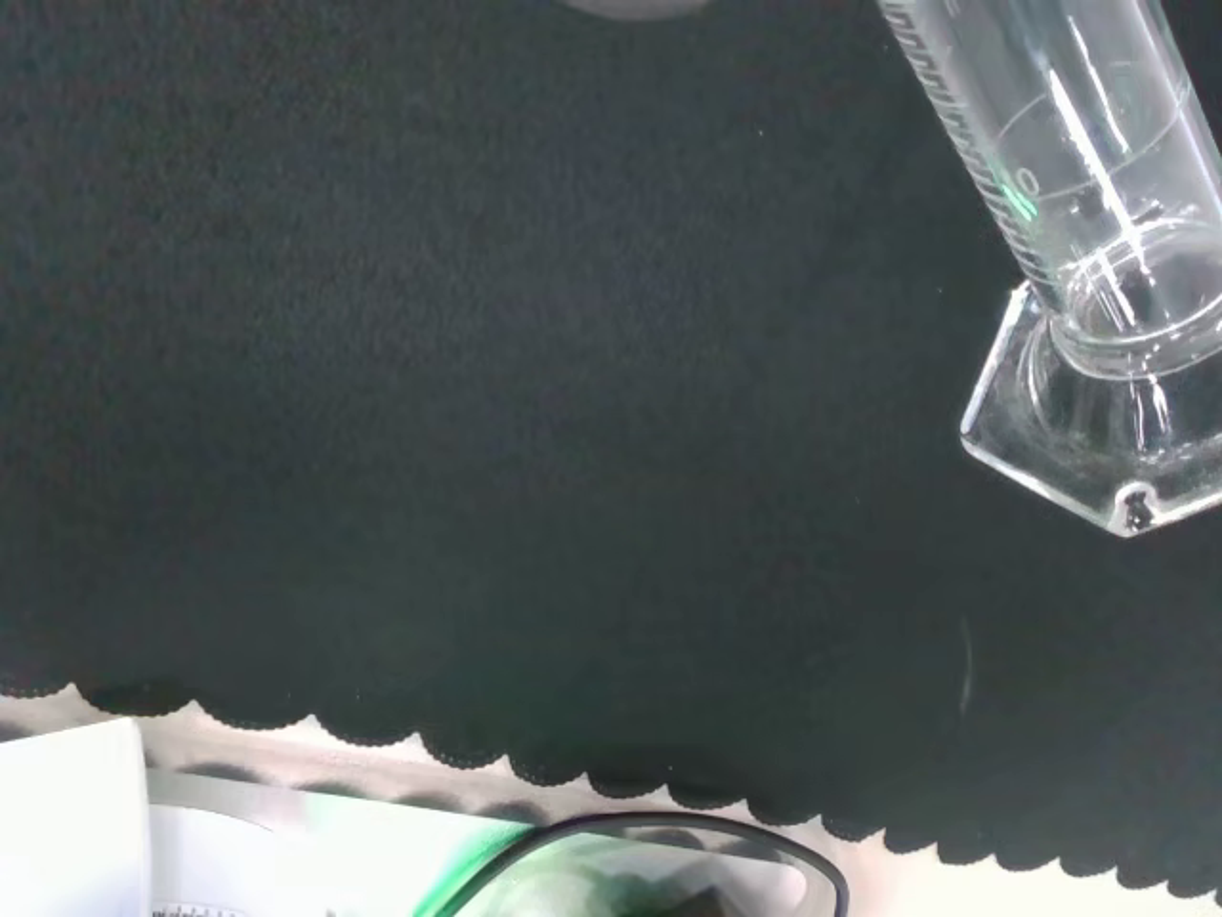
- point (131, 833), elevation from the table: 3.3 centimeters
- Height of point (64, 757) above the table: 2.0 centimeters
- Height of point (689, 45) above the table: 0.0 centimeters
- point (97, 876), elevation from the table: 4.2 centimeters
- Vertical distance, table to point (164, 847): 1.7 centimeters
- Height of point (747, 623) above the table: 0.0 centimeters
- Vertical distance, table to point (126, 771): 2.2 centimeters
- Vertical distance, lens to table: 29.0 centimeters
